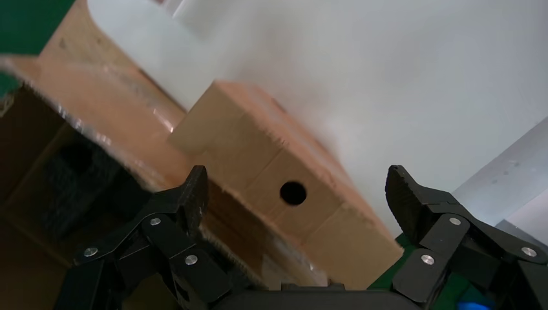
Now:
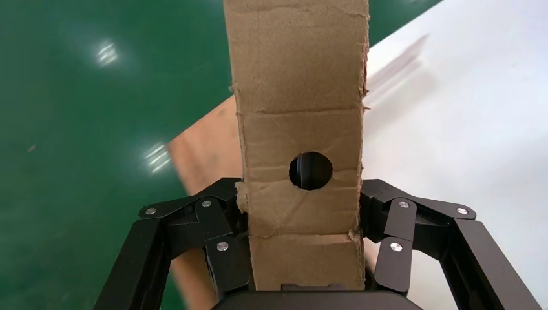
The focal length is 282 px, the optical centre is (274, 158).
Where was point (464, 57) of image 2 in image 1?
out of view
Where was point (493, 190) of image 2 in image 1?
[391, 80]
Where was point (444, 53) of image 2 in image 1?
out of view
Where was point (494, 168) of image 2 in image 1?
[388, 50]
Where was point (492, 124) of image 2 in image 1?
out of view
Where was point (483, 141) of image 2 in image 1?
[368, 14]
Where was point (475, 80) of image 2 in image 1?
out of view
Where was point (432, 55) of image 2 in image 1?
out of view
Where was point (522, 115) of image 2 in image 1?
out of view
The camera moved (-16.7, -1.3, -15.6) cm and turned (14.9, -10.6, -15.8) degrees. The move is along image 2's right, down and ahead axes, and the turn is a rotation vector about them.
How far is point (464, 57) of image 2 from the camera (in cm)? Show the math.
Same point in image 1: out of view, so can't triangulate
Estimated depth ≈ 53.6 cm
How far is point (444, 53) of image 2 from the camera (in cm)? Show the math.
Same point in image 1: out of view, so can't triangulate
Estimated depth ≈ 54.3 cm
